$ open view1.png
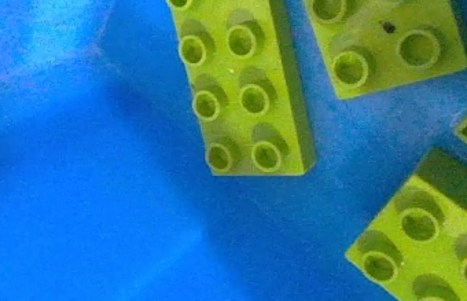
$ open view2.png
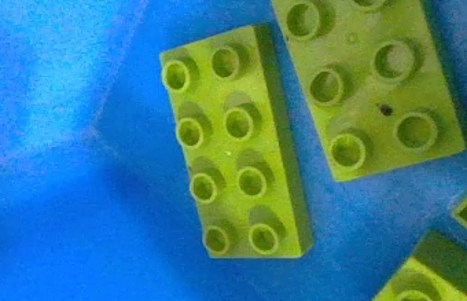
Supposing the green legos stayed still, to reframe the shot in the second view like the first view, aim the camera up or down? Down
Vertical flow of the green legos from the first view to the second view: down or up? Down
